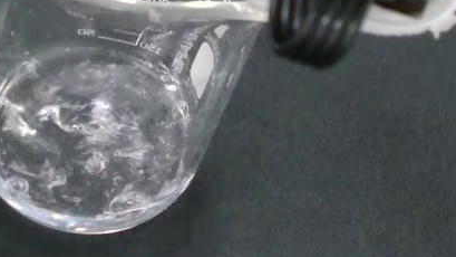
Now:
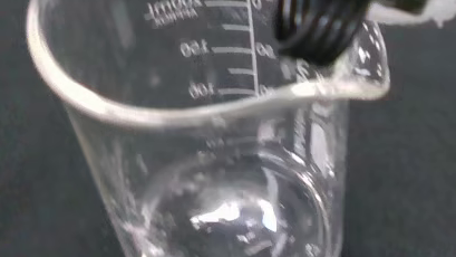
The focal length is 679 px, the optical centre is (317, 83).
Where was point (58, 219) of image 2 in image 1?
out of view
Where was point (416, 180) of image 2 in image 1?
[277, 120]
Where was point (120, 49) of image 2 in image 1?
out of view
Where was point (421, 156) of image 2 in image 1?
[286, 100]
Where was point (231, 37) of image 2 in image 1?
out of view
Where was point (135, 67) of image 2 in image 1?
out of view
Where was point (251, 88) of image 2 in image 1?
out of view
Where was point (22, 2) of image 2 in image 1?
out of view
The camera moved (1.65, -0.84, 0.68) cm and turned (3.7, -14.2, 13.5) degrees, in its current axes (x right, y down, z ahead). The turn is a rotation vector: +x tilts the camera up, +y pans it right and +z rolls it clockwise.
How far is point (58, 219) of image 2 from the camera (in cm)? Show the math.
Same point in image 1: out of view, so can't triangulate
Depth by eye: about 21.5 cm
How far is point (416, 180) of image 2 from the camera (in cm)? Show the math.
Same point in image 1: (277, 120)
Lens distortion: small
Without the rotation = (277, 120) rotated by (-3.7, 14.2, -13.5) degrees = (461, 153)
Disparity in x = 461 - 416 = 45 px
Pixels from centre = 461 - 317 = 144 px
Depth = (focal length * move right - pixels from centre * move ahead) / disparity = (679 * 1.65 - 144 * 0.68) / 45 = (1120.35 - 97.92) / 45 = 1022.43 / 45 = 22.7 cm
